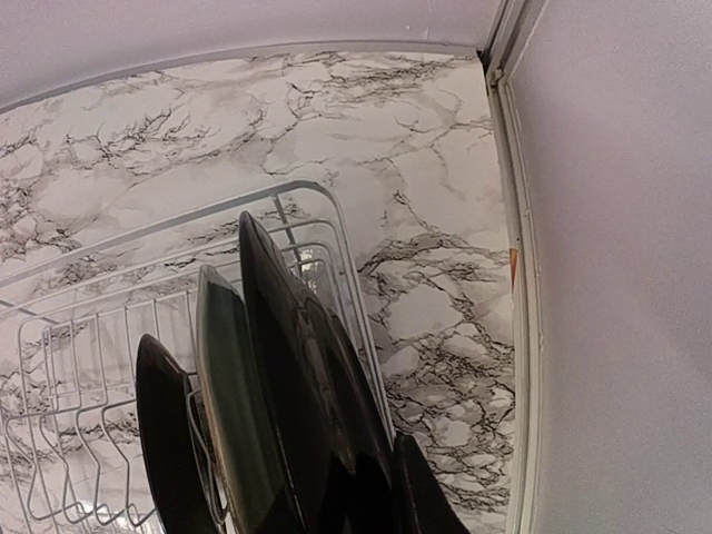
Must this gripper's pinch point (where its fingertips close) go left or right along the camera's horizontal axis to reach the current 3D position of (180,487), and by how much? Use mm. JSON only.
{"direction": "left", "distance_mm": 73}

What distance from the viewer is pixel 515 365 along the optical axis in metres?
0.275

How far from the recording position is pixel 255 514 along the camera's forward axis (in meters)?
0.083

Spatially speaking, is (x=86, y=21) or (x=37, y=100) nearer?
(x=86, y=21)

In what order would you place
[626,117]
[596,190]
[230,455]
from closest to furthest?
1. [230,455]
2. [626,117]
3. [596,190]

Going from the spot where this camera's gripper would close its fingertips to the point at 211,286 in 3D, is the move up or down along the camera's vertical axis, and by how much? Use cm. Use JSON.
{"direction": "up", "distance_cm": 4.4}

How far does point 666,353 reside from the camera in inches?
6.18

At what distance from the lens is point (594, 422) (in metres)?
0.219

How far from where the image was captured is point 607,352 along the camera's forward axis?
21.6 centimetres

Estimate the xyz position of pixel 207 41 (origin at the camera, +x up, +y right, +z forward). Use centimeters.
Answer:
(24.4, -15.3, 35.3)

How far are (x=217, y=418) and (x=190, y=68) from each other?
0.388 metres

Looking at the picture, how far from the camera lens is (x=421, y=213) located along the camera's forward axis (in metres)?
0.307

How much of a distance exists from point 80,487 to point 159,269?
0.231m

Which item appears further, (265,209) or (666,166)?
(265,209)

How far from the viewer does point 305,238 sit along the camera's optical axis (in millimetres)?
309

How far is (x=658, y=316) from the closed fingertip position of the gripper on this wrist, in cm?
19.4

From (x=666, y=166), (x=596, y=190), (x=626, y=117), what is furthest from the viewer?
(x=596, y=190)

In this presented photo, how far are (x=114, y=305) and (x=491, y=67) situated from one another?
0.449m

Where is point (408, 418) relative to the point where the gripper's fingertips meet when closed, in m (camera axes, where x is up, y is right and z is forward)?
(-0.064, 0.045, 0.177)

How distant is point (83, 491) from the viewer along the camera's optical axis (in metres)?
0.259

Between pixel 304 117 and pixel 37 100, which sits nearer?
pixel 304 117

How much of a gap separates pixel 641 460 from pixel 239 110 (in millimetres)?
423

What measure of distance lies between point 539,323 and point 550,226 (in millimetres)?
89

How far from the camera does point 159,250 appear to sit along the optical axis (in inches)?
12.16

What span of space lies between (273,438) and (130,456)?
26.7 cm

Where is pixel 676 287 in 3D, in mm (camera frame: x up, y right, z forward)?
(-12, 178, 153)

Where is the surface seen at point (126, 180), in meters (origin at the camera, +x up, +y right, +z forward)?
(0.082, -0.216, 0.327)
